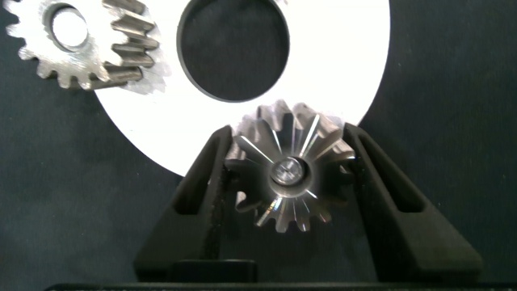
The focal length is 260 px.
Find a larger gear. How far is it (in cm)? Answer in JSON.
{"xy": [291, 173], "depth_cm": 10.1}
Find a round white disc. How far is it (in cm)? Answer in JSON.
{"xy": [339, 48], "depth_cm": 11.4}
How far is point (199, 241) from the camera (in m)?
0.069
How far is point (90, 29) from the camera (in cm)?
9.1
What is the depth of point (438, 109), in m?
0.127
